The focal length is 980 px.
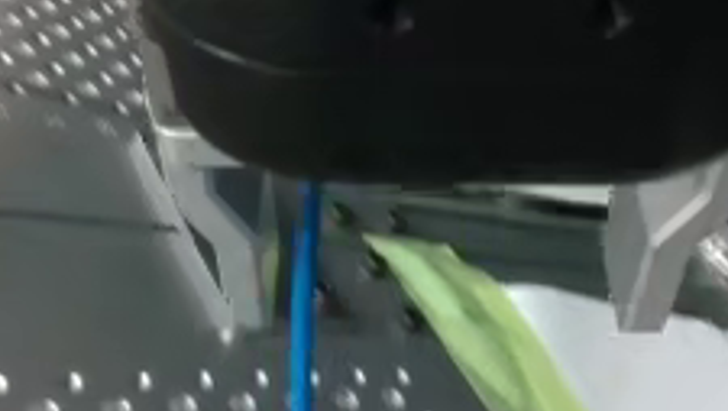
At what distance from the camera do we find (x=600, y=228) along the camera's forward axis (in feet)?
1.80

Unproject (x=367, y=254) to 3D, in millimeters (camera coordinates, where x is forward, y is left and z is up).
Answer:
(393, -1, -20)

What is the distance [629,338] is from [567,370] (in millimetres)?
65

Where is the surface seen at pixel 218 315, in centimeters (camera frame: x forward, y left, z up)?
(31.4, 4.7, -3.5)

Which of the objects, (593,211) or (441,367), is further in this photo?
(593,211)

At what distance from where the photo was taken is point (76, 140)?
355 mm

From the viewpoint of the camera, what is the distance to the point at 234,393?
0.29 meters

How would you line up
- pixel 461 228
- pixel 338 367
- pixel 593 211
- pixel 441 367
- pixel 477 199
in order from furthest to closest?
pixel 593 211 > pixel 477 199 > pixel 461 228 > pixel 441 367 > pixel 338 367

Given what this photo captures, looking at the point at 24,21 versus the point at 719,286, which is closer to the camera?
the point at 24,21

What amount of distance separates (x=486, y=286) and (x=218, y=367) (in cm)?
15.0

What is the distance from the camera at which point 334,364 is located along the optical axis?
32.4cm

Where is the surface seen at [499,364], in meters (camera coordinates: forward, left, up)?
(0.372, -0.052, -0.061)

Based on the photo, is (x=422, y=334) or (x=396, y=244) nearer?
(x=422, y=334)

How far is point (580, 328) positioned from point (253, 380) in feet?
0.60

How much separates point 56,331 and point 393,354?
0.398ft

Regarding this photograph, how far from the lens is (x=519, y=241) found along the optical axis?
0.48 metres

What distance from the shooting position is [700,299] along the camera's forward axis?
0.54m

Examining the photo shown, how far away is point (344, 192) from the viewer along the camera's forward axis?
423 mm

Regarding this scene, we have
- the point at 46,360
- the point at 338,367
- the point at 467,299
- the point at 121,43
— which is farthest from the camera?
the point at 121,43

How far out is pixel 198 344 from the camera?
299 mm

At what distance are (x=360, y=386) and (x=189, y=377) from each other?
6.3 centimetres

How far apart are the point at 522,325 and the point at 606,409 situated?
4.7cm

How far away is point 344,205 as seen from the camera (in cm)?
41.5
